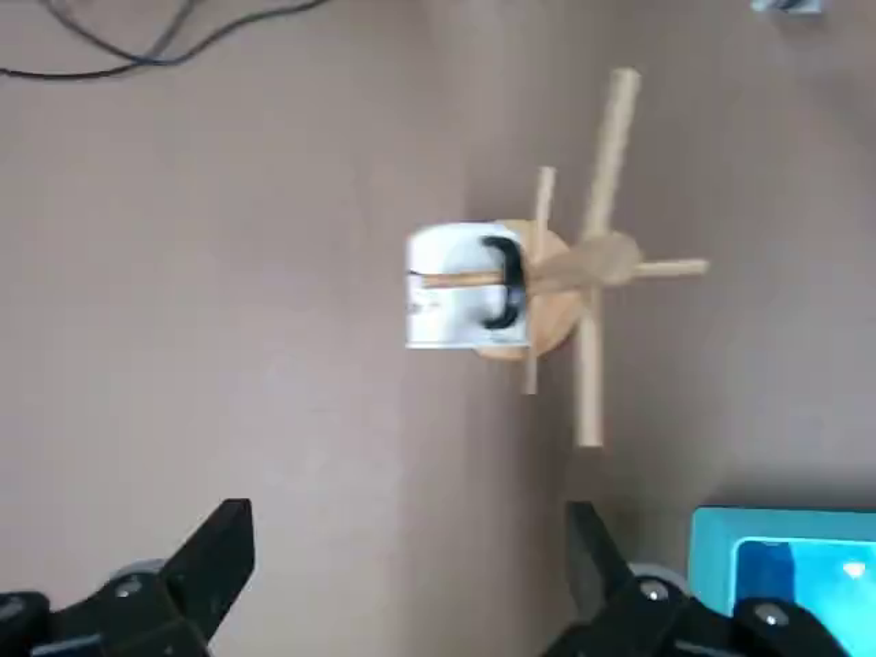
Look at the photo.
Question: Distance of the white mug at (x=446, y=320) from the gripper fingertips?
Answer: 204 millimetres

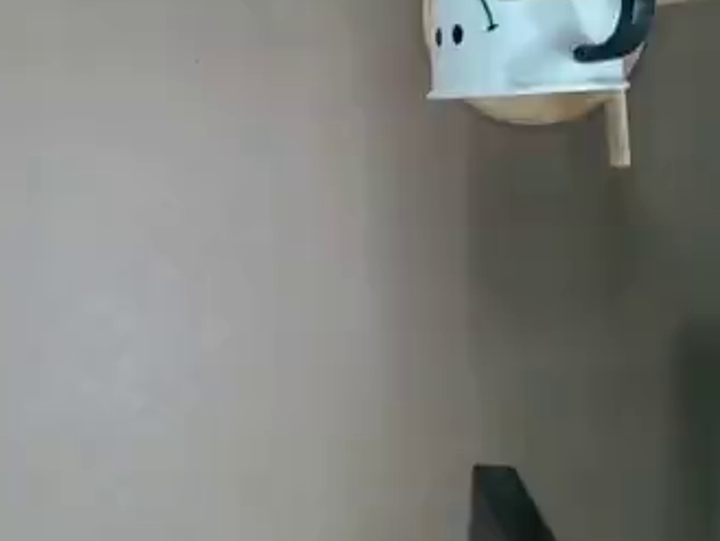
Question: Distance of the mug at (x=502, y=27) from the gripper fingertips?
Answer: 246 millimetres

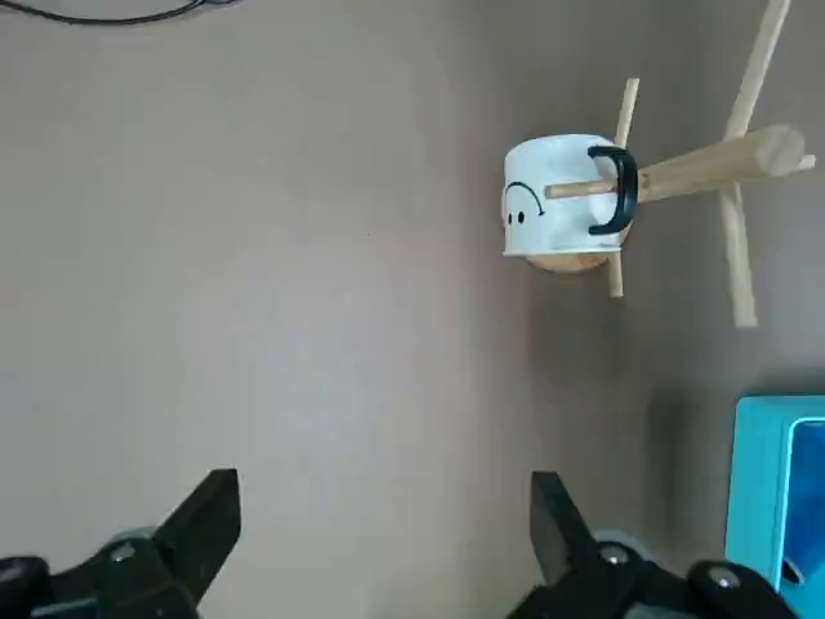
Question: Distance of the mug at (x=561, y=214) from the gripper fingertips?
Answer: 248 millimetres

